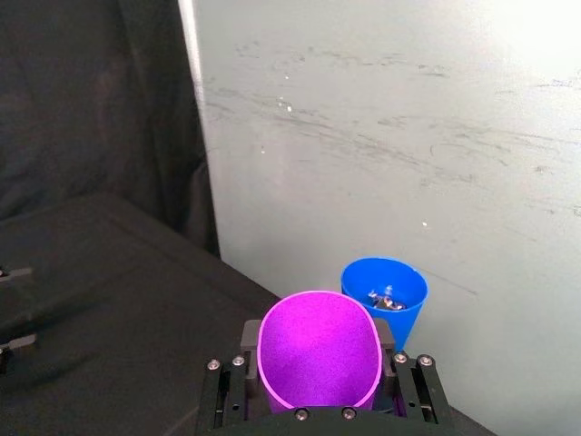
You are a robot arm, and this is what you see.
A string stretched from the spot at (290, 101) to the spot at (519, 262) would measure 19.4 inches.
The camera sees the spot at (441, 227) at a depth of 22.9 inches.
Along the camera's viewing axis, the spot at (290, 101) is 28.2 inches out.
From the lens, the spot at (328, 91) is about 25.3 inches away.
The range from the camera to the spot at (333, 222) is 29.6 inches.
